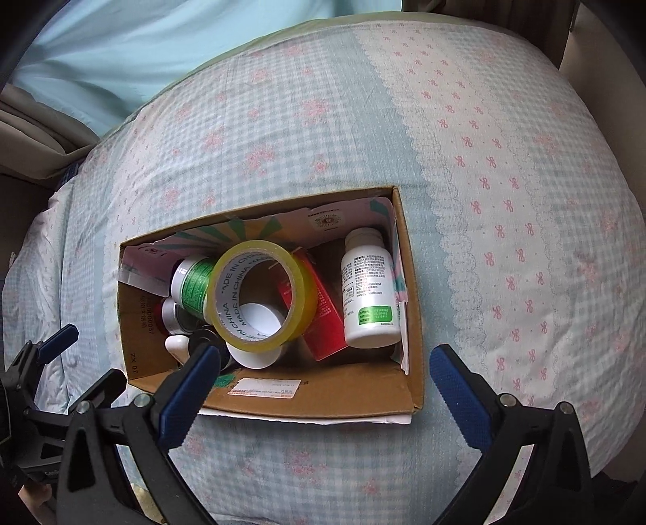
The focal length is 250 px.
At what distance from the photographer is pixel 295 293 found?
19.2 cm

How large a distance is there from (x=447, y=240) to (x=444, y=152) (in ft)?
0.37

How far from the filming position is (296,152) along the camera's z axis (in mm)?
292

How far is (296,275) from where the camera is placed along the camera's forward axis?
0.19 meters

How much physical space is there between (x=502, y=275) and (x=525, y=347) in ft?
0.31

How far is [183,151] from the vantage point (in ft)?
1.13

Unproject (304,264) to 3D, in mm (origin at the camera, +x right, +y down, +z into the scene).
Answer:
(-18, -12, 229)

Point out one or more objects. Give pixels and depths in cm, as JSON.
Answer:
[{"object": "red carton", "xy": [319, 307], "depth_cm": 22.7}, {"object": "white bottle", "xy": [370, 291], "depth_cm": 20.1}]

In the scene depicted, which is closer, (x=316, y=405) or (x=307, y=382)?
(x=316, y=405)

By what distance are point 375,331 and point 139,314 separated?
0.28 m

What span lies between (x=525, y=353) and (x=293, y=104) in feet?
1.51

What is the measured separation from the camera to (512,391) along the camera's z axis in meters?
0.21

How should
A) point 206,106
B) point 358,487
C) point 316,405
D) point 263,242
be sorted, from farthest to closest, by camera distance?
1. point 206,106
2. point 358,487
3. point 263,242
4. point 316,405

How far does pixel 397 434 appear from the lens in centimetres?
23.2

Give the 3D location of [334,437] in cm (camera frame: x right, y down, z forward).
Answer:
(1.3, 18.8, 24.7)

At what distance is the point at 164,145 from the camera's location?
363mm

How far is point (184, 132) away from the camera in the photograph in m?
0.35

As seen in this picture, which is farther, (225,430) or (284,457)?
(225,430)
